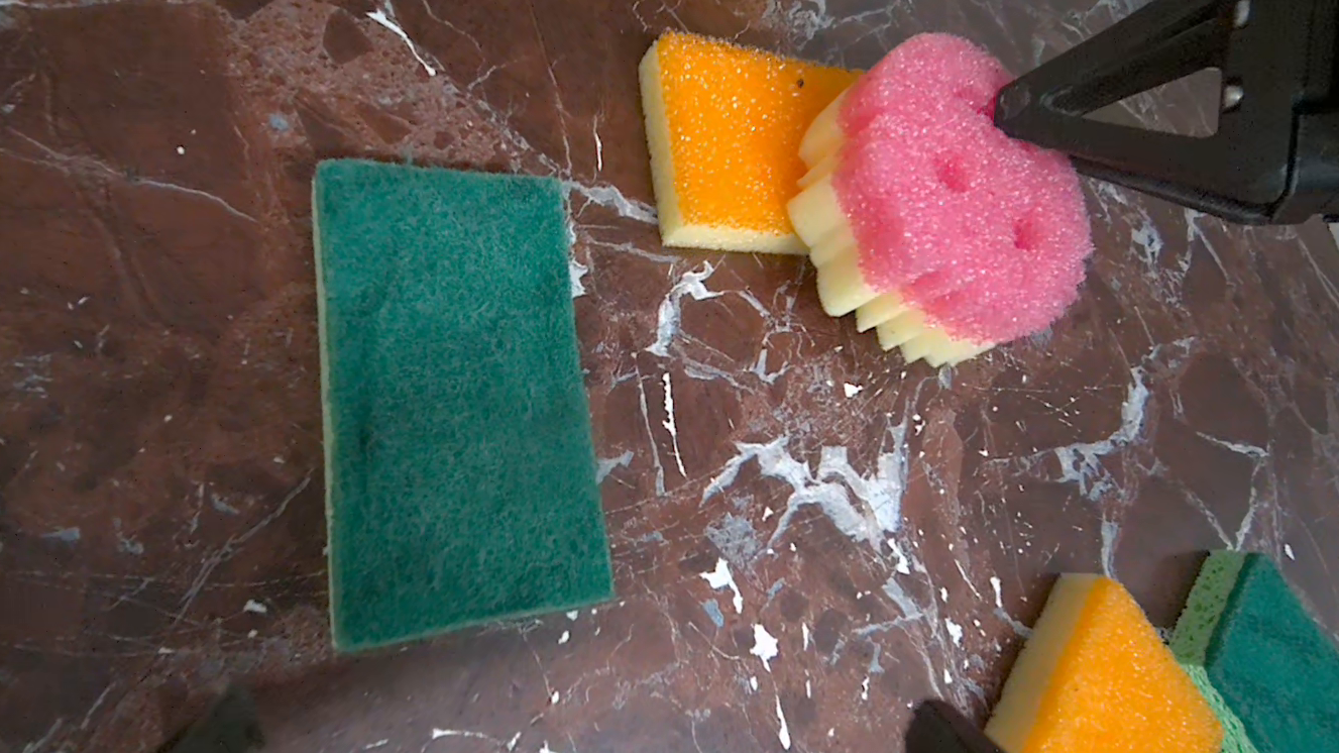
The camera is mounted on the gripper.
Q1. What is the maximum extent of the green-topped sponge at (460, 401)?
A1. Roughly 4.5 inches.

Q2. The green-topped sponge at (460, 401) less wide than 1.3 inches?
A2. No.

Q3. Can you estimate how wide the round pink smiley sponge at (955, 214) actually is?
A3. Roughly 3.4 inches.

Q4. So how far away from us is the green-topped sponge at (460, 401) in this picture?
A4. Roughly 7.1 inches.

